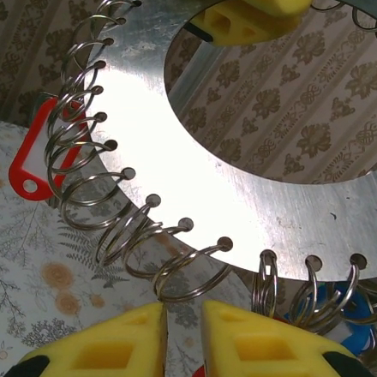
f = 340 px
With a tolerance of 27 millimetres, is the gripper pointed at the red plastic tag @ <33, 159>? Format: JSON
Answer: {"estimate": false}
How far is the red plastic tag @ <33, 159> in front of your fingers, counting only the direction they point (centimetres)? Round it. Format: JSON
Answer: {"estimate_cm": 6}
